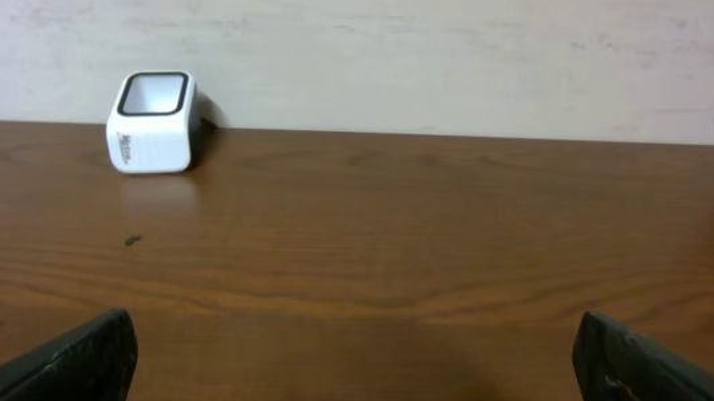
Query: which one is more distant point x=439, y=86 or point x=258, y=321
Reply in plain English.
Result: Looks like point x=439, y=86.
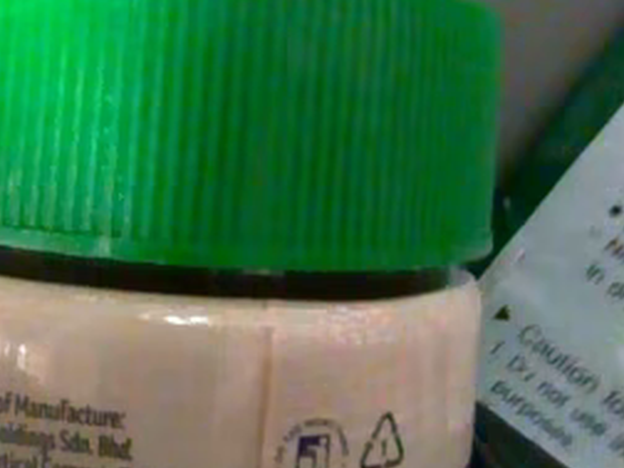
Query: which one is more distant point x=310, y=370 or point x=617, y=82
Reply in plain English.
Result: Looks like point x=617, y=82.
